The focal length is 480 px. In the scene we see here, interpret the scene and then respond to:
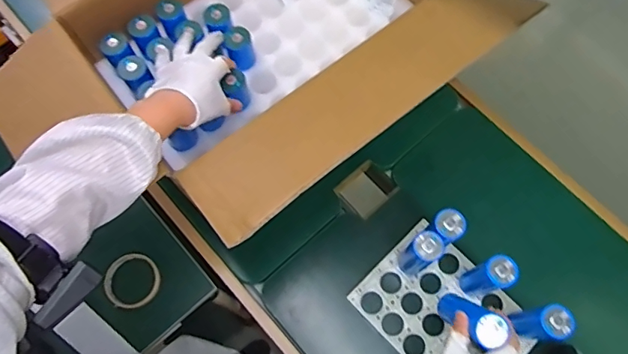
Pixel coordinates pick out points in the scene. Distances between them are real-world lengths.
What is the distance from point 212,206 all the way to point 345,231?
0.35 metres

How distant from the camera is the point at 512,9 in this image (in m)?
0.56

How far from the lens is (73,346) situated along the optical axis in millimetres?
741

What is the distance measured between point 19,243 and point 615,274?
0.85m

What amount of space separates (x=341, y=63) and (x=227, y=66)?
159mm

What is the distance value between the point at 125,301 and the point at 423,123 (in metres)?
0.58

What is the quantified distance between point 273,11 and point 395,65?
29.0 cm

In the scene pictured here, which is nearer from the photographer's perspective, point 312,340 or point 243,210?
point 243,210

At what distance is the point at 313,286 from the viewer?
2.546 feet

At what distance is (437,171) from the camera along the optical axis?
0.80 metres

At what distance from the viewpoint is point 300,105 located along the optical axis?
1.876ft

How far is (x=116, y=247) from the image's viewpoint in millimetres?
799

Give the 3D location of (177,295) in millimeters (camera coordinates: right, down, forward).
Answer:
(-223, 193, 784)

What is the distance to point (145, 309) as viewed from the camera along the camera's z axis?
773 mm

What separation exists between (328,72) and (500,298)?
1.414ft

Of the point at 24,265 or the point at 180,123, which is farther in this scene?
the point at 180,123

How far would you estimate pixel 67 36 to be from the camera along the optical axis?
65.0 centimetres

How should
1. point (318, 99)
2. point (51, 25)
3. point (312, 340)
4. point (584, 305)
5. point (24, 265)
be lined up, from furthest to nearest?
point (584, 305), point (312, 340), point (51, 25), point (318, 99), point (24, 265)

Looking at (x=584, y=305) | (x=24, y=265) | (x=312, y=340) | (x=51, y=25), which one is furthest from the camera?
(x=584, y=305)

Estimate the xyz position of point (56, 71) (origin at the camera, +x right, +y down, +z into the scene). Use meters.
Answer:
(-0.355, -0.145, 0.660)

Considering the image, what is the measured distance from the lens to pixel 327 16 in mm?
773

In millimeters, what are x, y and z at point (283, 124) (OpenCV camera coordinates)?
(-35, -61, 557)

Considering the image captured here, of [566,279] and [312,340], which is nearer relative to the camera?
[312,340]
